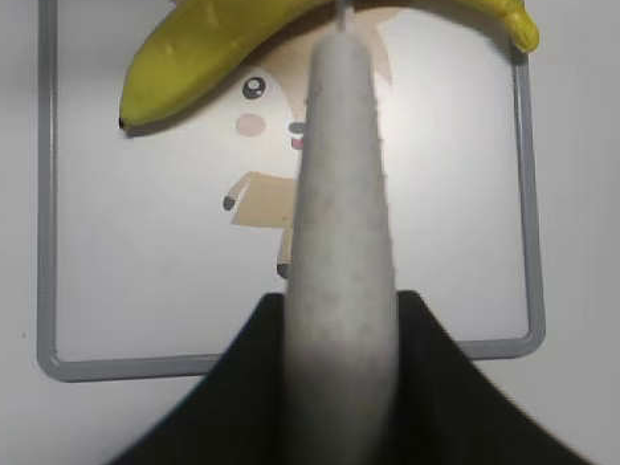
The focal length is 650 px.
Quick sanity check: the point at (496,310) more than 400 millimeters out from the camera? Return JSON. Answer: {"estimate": false}
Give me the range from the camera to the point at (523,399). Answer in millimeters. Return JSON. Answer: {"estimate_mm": 295}
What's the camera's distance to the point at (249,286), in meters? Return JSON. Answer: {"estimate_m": 0.292}
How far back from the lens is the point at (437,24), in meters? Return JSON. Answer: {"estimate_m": 0.299}
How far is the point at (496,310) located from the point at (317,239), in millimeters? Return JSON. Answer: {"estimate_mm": 216}
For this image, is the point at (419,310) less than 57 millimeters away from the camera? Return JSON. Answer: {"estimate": false}
